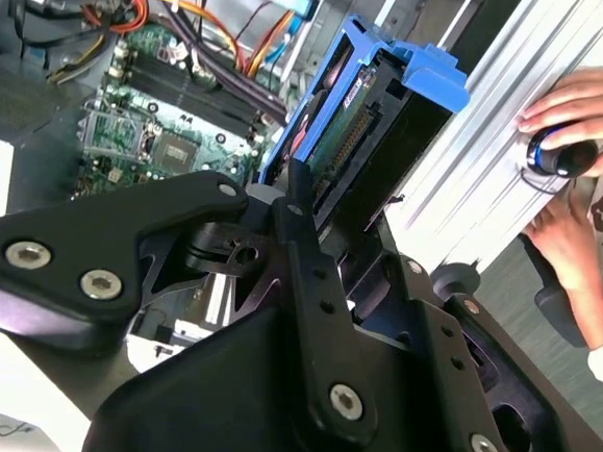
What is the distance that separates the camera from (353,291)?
0.133 meters

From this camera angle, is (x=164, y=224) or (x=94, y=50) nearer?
(x=164, y=224)

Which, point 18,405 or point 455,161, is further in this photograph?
point 455,161

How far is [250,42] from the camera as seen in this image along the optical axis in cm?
40.3

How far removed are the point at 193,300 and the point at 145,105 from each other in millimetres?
215

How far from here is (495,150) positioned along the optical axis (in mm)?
472

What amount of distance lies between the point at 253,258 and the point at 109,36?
1.182 ft

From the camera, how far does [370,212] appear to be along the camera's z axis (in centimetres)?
13.5

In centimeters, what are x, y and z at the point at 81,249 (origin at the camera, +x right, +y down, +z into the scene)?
(-3.8, 0.4, 7.1)

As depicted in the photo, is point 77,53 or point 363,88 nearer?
point 363,88

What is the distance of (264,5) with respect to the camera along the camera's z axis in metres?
0.387

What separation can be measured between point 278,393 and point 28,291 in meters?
0.042

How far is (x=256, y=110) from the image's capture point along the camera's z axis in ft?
1.375

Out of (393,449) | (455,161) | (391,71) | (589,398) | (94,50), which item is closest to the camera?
(393,449)

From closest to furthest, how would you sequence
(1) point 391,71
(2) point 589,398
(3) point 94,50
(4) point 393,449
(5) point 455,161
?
1. (4) point 393,449
2. (1) point 391,71
3. (3) point 94,50
4. (5) point 455,161
5. (2) point 589,398

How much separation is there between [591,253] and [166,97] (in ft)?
1.998

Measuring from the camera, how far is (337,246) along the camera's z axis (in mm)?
139

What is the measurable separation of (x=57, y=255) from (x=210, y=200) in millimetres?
40

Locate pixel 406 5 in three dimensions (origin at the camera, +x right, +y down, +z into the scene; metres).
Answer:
(0.099, -0.207, 0.386)

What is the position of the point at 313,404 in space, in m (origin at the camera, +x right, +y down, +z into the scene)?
(0.002, 0.027, 0.061)

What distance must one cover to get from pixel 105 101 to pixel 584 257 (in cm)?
66.0

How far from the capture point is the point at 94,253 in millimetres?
71

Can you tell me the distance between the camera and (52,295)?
0.061 metres
